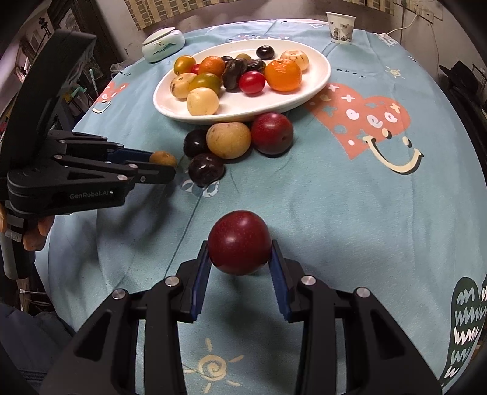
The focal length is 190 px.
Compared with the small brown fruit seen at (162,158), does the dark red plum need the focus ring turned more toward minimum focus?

yes

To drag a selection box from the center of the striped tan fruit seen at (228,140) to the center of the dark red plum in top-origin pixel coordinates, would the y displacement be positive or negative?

positive

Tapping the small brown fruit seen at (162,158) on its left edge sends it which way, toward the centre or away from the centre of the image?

toward the centre

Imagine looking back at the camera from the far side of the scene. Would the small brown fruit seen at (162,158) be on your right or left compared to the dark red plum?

right

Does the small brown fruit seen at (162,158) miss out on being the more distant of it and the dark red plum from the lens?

no

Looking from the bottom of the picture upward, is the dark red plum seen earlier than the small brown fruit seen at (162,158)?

yes

